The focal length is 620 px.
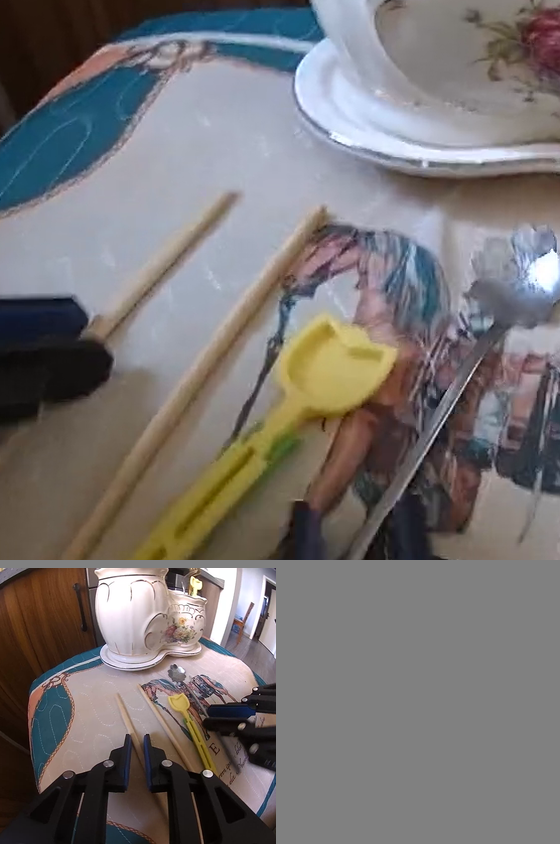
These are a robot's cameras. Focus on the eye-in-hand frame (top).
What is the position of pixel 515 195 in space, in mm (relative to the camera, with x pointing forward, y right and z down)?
(178, 70, -27)

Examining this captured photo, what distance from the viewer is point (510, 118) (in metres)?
0.158

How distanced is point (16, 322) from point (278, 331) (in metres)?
0.066

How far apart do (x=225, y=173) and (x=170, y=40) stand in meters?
0.108

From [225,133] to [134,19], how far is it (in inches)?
12.37

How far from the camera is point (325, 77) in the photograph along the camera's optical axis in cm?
19.7

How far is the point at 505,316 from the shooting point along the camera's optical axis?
0.152m

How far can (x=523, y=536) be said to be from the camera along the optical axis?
0.114 metres

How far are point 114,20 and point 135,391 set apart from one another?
41.5cm

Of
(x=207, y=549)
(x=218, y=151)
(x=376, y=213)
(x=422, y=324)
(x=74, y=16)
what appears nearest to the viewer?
(x=207, y=549)

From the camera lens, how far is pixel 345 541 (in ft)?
0.394

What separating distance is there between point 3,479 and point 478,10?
161 millimetres

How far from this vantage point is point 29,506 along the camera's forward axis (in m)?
0.136

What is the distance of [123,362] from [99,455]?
27 mm

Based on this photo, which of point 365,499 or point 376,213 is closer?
point 365,499

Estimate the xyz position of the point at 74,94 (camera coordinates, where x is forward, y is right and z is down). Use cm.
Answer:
(25.6, -9.1, -8.3)

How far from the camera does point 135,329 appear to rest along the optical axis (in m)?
0.168

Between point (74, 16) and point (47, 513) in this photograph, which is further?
point (74, 16)

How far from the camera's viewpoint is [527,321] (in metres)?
0.150

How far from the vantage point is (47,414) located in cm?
15.3

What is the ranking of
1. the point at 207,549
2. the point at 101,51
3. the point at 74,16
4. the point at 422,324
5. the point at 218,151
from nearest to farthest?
the point at 207,549, the point at 422,324, the point at 218,151, the point at 101,51, the point at 74,16

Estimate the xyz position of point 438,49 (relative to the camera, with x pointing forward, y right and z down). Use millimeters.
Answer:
(142, 37, -58)

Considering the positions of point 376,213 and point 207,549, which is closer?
point 207,549
